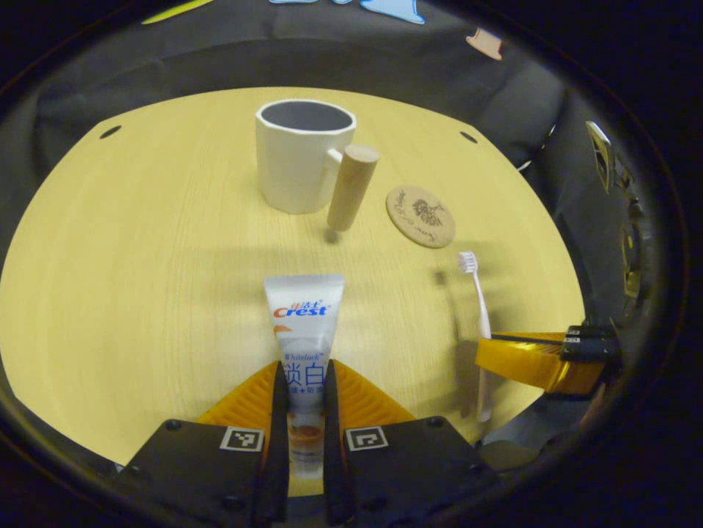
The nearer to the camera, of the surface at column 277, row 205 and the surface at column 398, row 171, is the surface at column 277, row 205.
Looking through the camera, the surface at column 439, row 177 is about 0.323 m away.
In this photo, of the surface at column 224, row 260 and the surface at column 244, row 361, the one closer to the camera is the surface at column 244, row 361.
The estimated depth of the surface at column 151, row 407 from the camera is 0.099 m.
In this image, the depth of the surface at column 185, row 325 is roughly 0.143 m.
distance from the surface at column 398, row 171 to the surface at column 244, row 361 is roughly 0.311 m
